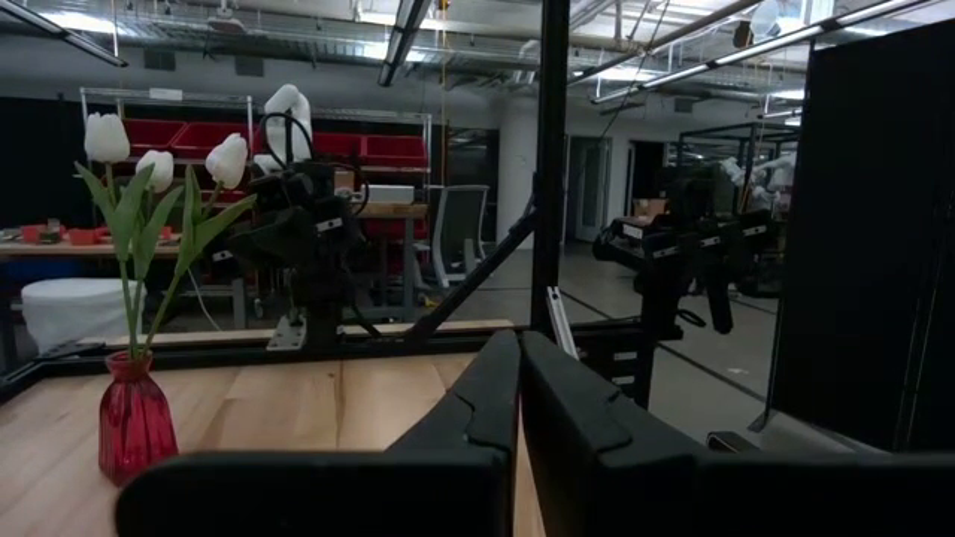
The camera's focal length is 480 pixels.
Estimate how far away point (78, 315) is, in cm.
200.8
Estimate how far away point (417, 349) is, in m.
0.789
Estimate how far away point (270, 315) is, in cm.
359.1
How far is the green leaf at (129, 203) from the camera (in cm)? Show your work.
True size ≈ 8.3 cm
Endpoints: (116, 254), (138, 172)
Size in pixels = √((138 - 116)² + (254 - 172)²) = 85 px
Depth = focal length · true size / size in pixels = 480 · 8.3 / 85 = 46.9 cm
